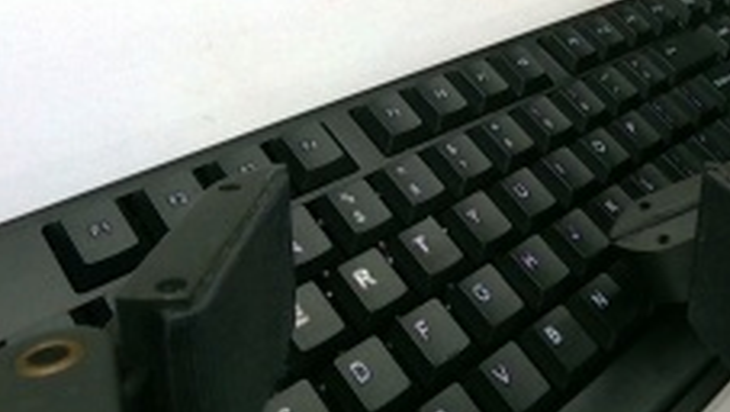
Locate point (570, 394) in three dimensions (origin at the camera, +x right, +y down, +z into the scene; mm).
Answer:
(51, 47, 171)

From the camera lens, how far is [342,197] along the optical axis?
0.182 m

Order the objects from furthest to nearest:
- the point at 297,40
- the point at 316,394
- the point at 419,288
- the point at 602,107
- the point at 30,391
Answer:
the point at 297,40
the point at 602,107
the point at 419,288
the point at 316,394
the point at 30,391

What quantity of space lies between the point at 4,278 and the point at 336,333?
7.1 cm

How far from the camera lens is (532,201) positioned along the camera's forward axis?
0.197 metres

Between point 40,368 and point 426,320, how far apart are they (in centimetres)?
10.8

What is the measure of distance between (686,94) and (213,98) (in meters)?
0.167

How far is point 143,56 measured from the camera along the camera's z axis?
0.229m

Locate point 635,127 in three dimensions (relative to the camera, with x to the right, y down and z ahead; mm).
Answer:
(91, -27, 226)

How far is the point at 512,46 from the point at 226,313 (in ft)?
0.618

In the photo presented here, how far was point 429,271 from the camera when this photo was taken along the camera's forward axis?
175 mm

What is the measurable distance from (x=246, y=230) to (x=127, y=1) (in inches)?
7.24

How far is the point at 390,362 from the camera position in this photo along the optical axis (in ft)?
0.524

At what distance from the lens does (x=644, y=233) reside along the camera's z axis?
0.177 meters

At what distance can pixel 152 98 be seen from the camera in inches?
8.66

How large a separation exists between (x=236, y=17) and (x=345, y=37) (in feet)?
0.129

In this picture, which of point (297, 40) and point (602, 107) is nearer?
point (602, 107)

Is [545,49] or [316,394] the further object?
[545,49]

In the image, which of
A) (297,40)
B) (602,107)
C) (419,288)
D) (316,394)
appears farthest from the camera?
(297,40)

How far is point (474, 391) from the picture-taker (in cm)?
16.4

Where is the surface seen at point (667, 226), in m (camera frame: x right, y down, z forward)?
(0.078, 0.005, 0.172)

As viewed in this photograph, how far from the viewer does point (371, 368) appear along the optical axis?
6.21 inches

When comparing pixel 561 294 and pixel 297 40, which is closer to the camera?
pixel 561 294
